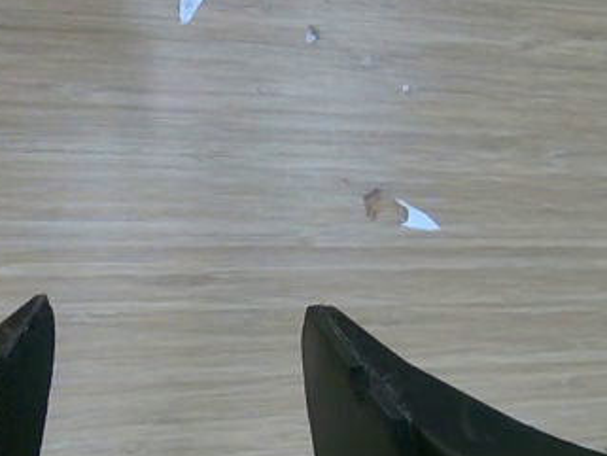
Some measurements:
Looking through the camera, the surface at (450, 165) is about 316mm away.
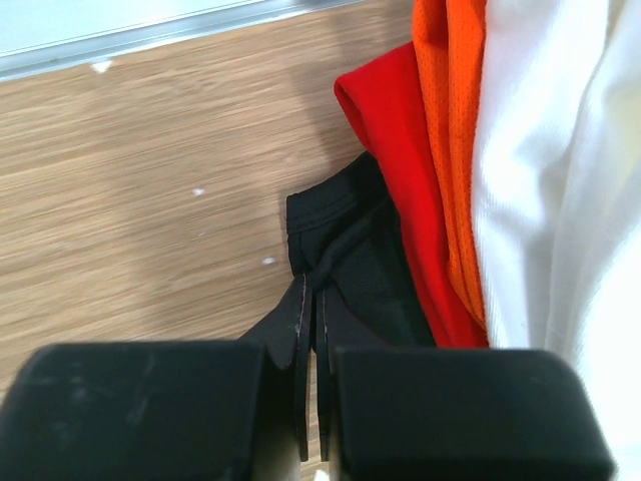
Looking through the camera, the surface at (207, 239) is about 149mm away.
